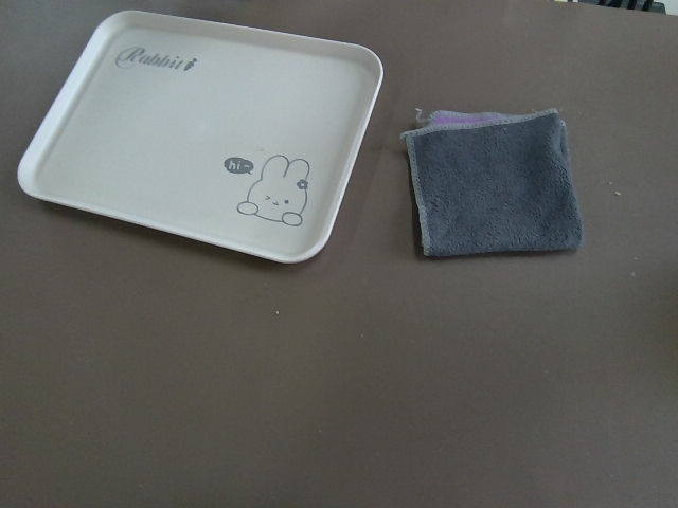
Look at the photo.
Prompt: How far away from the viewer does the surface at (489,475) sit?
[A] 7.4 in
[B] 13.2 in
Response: [B] 13.2 in

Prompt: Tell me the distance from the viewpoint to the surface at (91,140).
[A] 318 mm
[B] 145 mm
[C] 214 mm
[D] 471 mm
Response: [D] 471 mm

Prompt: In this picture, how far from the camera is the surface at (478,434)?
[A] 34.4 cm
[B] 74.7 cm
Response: [A] 34.4 cm

